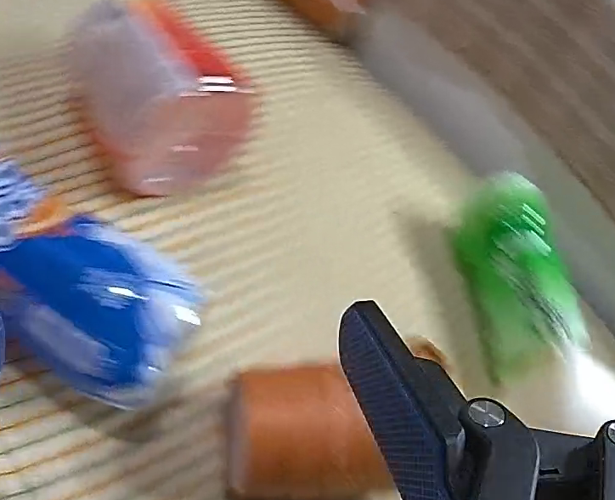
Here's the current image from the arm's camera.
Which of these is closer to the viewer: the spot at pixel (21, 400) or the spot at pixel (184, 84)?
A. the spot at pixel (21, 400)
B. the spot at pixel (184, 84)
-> A. the spot at pixel (21, 400)
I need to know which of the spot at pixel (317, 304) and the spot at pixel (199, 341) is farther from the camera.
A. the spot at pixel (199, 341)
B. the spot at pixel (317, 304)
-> B. the spot at pixel (317, 304)
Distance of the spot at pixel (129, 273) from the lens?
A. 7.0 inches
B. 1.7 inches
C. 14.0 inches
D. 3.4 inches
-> A. 7.0 inches
